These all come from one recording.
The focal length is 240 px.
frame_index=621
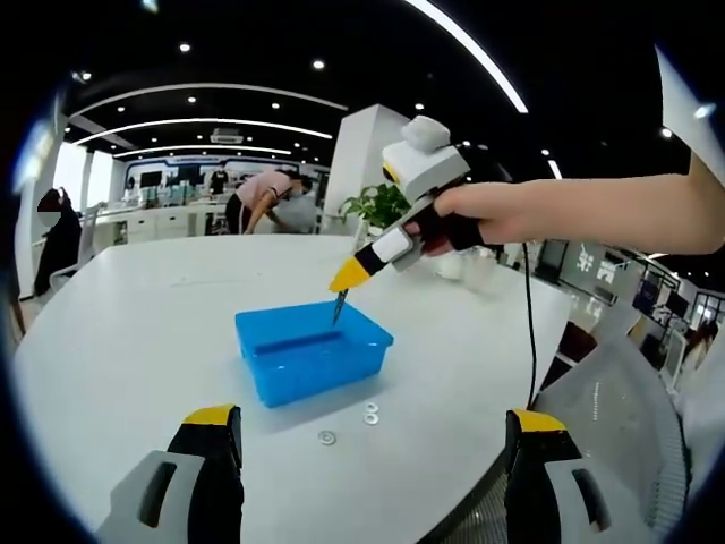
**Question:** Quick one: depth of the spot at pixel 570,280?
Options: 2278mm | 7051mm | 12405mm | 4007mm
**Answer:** 4007mm

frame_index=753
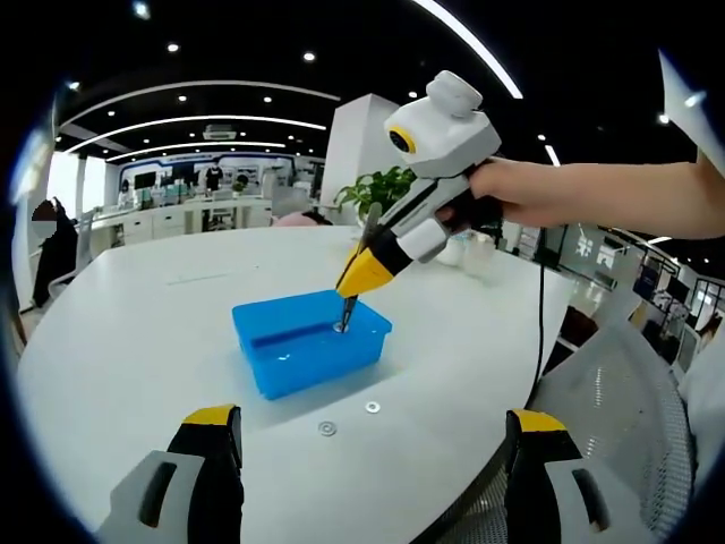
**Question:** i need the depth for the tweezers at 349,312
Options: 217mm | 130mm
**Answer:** 217mm

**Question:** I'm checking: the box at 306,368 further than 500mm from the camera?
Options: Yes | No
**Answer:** No

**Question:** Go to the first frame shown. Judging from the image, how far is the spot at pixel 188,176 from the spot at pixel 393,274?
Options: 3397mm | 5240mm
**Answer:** 5240mm

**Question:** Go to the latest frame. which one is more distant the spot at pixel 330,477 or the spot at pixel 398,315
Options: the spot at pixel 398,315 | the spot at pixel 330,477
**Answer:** the spot at pixel 398,315

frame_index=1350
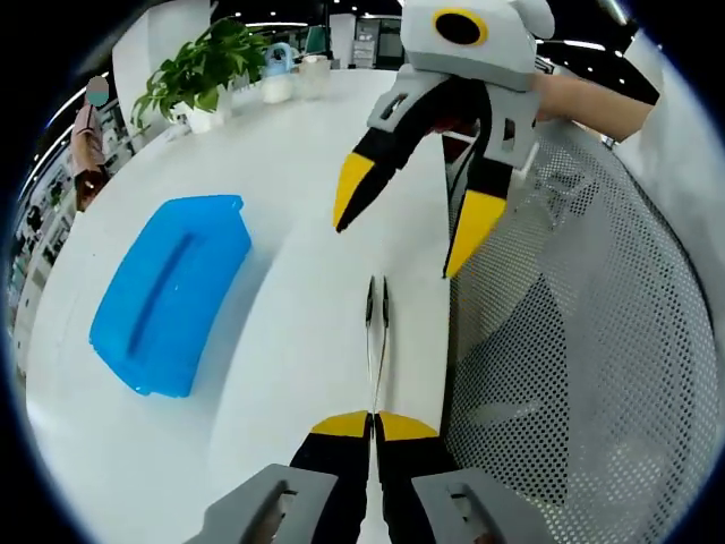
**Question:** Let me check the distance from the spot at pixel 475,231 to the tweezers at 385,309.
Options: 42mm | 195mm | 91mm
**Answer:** 91mm

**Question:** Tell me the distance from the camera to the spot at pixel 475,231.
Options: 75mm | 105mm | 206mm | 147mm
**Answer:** 105mm

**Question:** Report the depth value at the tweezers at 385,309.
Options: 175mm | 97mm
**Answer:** 175mm

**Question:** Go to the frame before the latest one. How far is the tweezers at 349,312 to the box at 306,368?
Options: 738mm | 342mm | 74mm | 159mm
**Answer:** 74mm

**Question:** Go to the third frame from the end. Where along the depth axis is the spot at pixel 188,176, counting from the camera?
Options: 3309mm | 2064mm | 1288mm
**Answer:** 3309mm

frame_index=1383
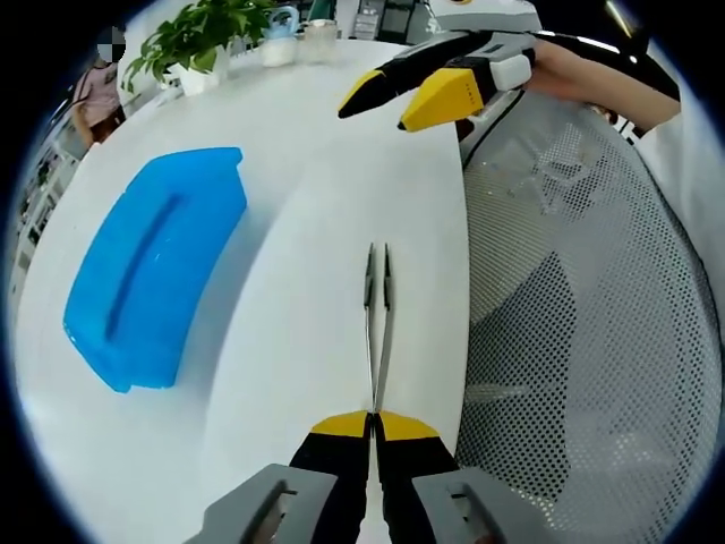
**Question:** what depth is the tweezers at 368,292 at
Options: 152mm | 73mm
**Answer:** 152mm

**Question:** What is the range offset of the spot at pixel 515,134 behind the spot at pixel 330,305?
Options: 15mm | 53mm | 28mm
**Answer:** 53mm

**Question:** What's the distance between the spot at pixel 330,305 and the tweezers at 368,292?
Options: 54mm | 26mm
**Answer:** 26mm

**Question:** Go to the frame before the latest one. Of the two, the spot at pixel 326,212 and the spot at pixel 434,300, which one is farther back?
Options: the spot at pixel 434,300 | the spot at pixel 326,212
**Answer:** the spot at pixel 326,212

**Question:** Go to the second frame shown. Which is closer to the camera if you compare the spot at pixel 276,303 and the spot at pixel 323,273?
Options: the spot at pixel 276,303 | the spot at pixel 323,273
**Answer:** the spot at pixel 276,303

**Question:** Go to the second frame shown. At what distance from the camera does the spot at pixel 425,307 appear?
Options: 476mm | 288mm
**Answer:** 476mm

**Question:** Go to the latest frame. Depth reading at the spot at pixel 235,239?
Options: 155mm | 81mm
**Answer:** 155mm

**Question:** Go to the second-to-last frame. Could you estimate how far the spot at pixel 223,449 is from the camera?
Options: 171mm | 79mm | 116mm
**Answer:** 116mm

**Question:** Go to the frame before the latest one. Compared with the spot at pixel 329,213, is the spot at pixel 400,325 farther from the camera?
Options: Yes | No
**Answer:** No

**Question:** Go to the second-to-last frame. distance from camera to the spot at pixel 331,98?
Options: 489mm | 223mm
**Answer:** 489mm

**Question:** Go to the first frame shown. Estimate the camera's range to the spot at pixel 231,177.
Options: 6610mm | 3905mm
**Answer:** 3905mm

